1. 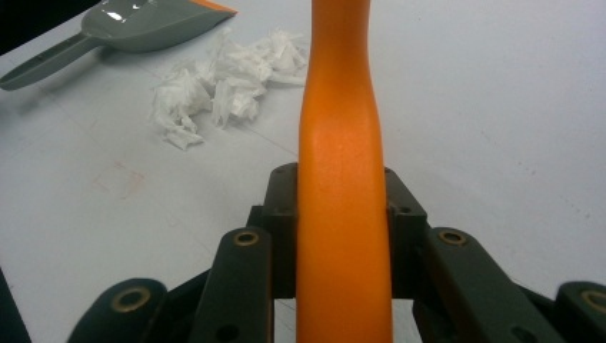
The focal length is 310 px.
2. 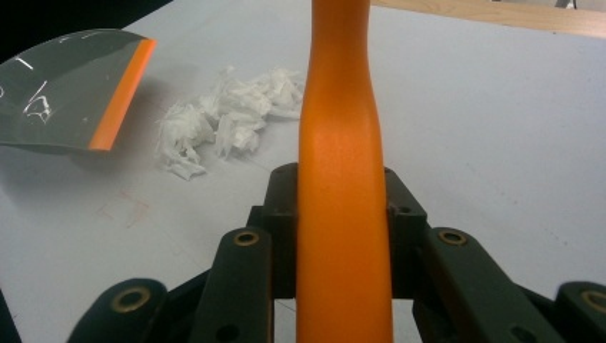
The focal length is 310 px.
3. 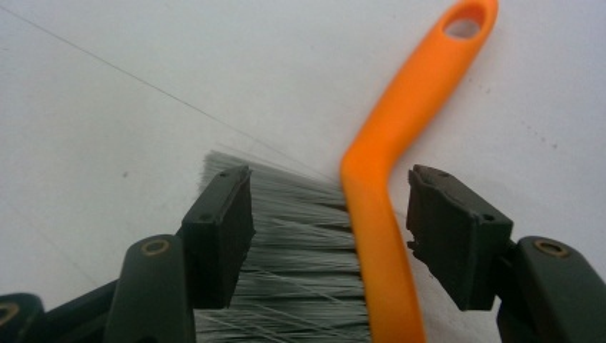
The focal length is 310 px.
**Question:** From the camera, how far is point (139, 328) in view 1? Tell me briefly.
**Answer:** 2.0 inches, roughly.

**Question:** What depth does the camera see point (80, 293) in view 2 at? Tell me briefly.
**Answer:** The camera is 8.7 inches from point (80, 293) in view 2.

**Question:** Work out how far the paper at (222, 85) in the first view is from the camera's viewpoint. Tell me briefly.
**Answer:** Close to 10.4 inches.

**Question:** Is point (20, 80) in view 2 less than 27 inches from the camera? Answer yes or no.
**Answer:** yes

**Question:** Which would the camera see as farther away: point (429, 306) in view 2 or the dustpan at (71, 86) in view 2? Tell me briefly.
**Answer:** The dustpan at (71, 86) in view 2, I'd say.

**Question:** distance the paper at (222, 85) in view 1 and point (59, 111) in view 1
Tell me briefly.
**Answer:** It comes to 8.2 inches.

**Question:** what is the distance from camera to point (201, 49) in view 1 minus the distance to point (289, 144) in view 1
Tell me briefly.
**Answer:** 4.4 inches farther.

